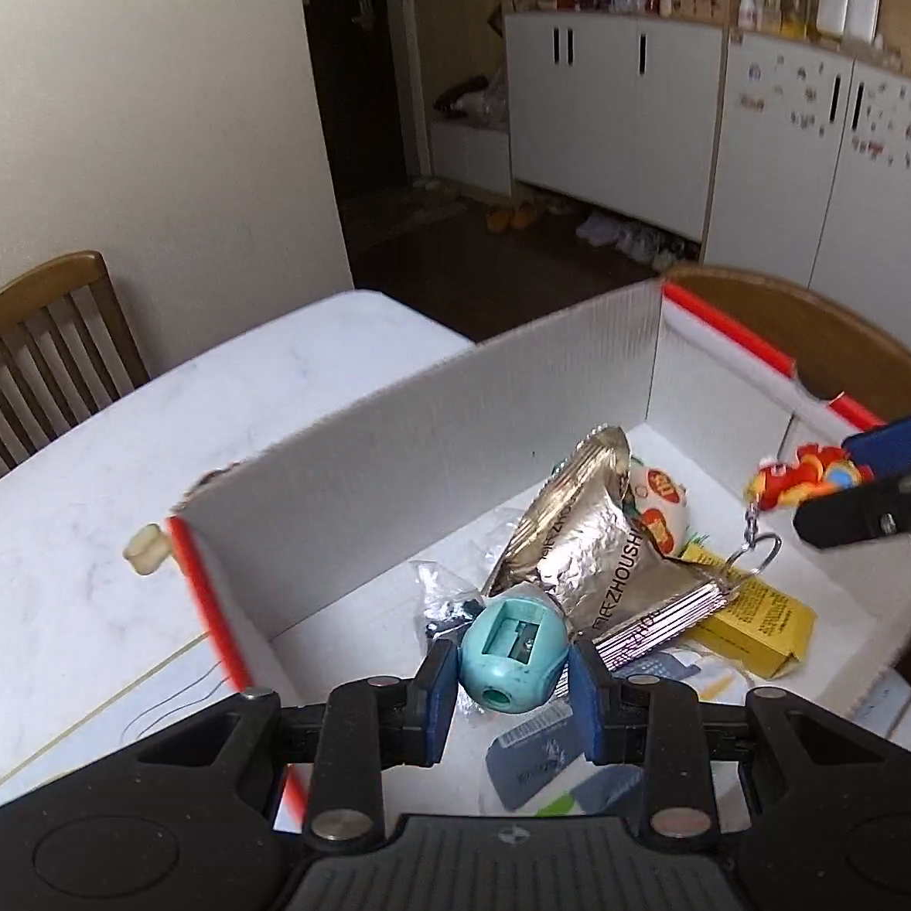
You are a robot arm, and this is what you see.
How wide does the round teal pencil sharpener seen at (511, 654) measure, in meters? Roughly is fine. 0.03 m
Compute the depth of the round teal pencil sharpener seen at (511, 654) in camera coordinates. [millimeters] 145 mm
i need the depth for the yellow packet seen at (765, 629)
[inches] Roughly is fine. 10 in
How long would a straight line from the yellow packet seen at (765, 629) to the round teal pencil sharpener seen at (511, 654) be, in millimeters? 158 mm
